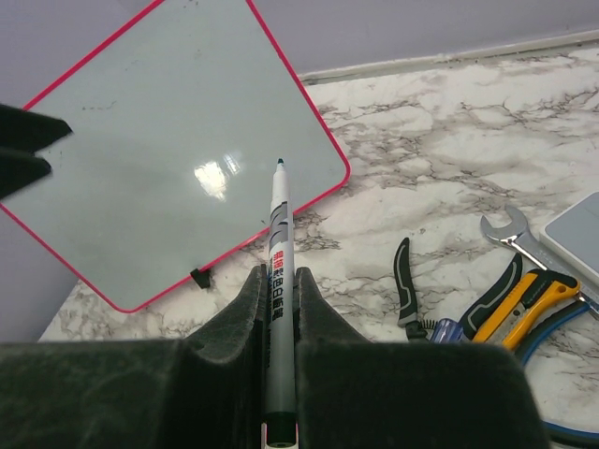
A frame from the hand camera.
Looking through the camera, point (199, 30) is about 406 mm away.
The z-distance from the camera to point (242, 91) is 439 mm.
Point (199, 30) and point (197, 215) are 230 mm apart.
Looking through the camera, point (393, 30) is about 594 mm away.
